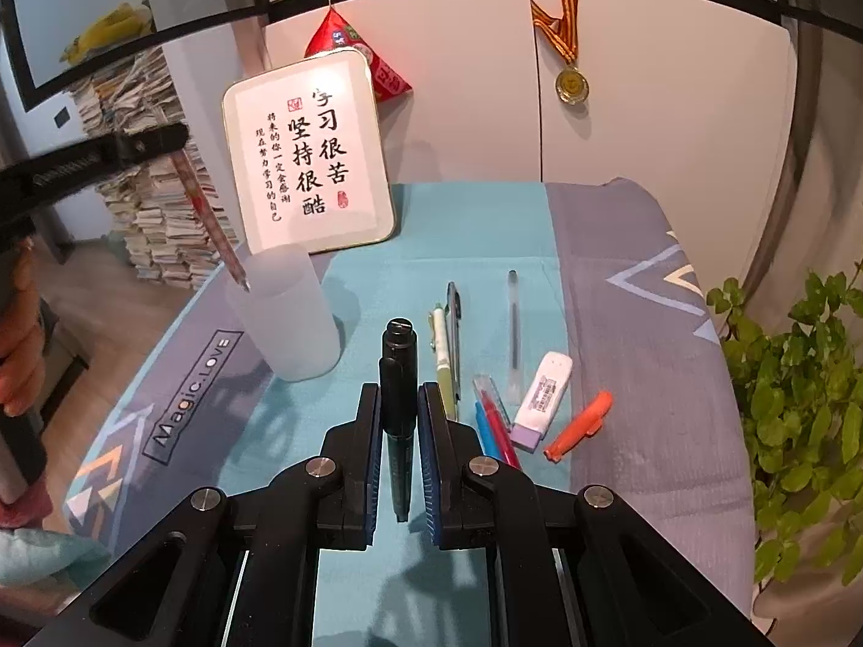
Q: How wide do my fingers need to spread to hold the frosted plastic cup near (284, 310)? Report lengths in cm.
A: about 6.9 centimetres
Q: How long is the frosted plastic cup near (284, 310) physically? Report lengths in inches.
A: about 4.4 inches
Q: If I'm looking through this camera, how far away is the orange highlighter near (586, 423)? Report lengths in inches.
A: about 8.9 inches
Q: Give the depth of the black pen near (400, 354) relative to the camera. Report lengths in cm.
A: about 10.3 centimetres
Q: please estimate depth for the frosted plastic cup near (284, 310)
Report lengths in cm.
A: about 26.2 centimetres
